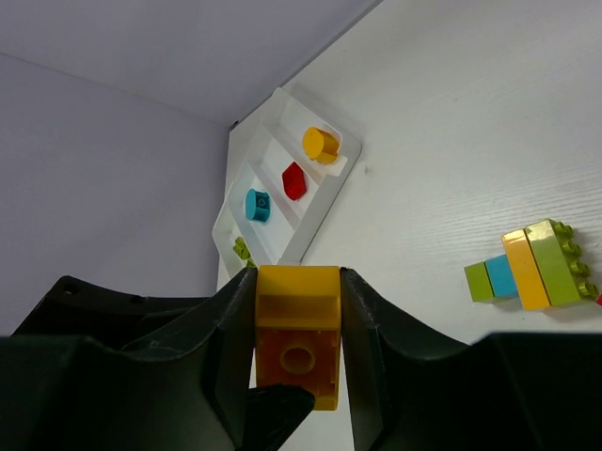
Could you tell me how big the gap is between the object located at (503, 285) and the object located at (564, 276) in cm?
2.1
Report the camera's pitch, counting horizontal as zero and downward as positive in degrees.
34
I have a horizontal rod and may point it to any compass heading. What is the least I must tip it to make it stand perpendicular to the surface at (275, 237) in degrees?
90
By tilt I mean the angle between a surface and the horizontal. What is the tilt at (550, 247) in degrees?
2
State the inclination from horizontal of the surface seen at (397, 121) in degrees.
0
